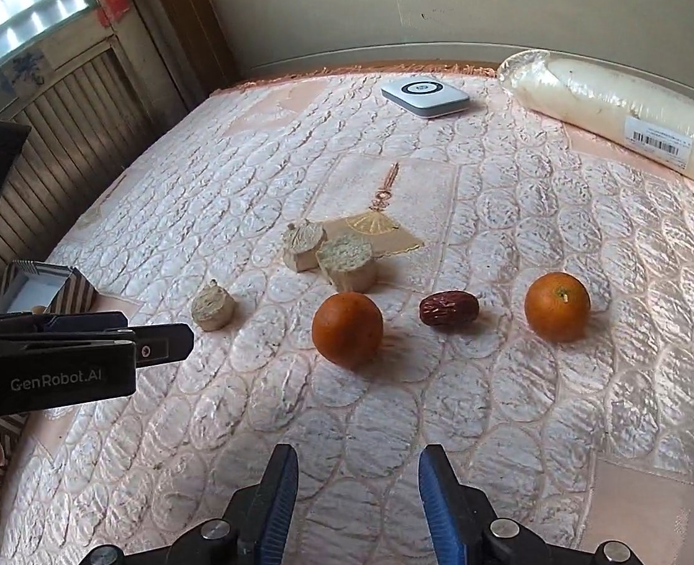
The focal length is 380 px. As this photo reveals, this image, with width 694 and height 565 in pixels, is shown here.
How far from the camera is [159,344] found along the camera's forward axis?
0.159 meters

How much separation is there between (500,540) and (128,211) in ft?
1.473

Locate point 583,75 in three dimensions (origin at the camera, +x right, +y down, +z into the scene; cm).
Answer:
(19.6, -19.0, 24.8)

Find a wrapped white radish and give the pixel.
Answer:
(660, 133)

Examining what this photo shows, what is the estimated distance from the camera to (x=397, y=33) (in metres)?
0.594

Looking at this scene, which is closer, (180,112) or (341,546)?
(341,546)

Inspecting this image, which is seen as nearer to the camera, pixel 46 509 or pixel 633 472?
pixel 633 472

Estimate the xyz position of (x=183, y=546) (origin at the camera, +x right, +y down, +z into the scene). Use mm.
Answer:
(-35, 53, 60)

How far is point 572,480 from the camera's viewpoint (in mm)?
121

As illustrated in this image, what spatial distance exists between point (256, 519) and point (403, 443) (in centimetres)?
9.2

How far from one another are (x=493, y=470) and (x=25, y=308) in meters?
0.475

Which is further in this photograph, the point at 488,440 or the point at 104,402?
the point at 104,402

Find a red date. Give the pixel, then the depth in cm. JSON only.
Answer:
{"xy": [449, 308], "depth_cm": 17.6}

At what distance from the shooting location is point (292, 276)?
23.5cm

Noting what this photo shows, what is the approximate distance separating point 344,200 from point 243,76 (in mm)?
679

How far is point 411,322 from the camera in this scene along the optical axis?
0.193 metres

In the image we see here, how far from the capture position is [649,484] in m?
0.107

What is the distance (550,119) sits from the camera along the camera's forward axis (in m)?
0.308

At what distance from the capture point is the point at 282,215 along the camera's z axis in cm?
28.4
